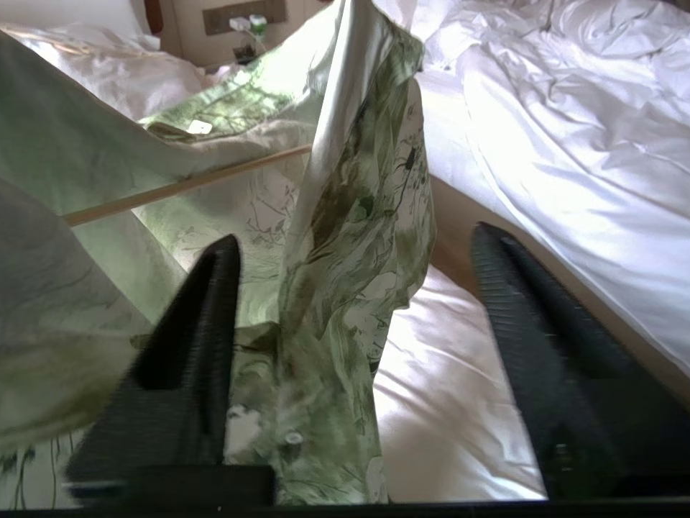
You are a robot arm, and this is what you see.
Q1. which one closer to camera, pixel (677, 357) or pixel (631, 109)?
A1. pixel (677, 357)

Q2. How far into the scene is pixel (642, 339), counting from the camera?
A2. about 3.9 ft

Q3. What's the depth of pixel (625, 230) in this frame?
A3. about 3.6 ft

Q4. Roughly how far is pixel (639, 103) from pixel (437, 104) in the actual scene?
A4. about 1.8 ft

